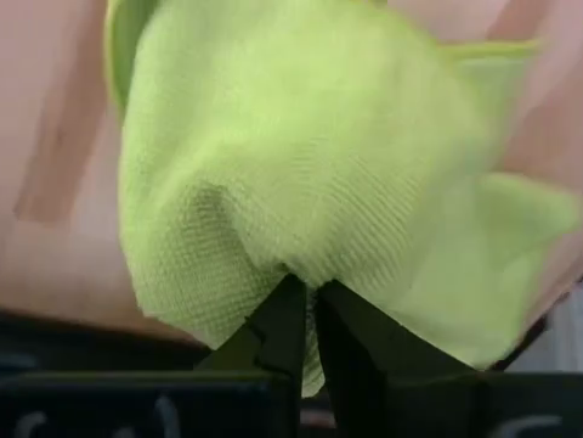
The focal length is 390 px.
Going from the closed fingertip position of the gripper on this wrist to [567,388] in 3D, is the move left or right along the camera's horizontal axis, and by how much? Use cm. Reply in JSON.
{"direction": "right", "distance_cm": 1.9}

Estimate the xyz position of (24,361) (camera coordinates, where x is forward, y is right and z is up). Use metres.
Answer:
(0.147, -0.104, -0.056)

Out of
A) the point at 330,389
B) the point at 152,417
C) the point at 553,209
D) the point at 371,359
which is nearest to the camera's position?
the point at 152,417

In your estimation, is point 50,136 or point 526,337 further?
point 526,337

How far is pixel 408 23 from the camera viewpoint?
0.140m

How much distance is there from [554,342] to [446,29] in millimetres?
231

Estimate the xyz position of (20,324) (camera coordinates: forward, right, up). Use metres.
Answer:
(0.151, -0.109, -0.042)

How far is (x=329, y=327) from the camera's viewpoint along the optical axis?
0.272 ft

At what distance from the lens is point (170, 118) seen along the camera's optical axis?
4.31 inches

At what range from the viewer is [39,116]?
12.1cm

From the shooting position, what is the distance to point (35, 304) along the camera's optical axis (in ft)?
0.514

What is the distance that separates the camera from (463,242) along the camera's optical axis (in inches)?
7.50

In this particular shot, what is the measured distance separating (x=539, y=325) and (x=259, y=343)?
0.938ft

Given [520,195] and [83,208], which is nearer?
[83,208]

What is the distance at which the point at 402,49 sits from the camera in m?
0.130

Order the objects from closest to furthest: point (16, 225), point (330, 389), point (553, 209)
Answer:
point (330, 389) < point (16, 225) < point (553, 209)

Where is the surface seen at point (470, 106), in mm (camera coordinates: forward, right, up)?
(152, 68, 43)

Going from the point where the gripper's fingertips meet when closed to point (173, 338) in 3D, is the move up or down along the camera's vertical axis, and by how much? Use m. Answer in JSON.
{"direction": "down", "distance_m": 0.038}

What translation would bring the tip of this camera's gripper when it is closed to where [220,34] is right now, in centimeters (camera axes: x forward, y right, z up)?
(0.7, -2.6, 7.5)

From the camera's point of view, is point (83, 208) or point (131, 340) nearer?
point (83, 208)

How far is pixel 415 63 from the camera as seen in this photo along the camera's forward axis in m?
0.133

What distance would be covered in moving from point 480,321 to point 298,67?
0.181 m

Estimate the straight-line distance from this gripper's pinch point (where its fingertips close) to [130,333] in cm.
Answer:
11.1

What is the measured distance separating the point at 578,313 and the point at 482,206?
148mm

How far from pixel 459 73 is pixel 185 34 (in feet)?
0.334

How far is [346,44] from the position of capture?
0.123m

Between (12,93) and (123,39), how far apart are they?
38mm
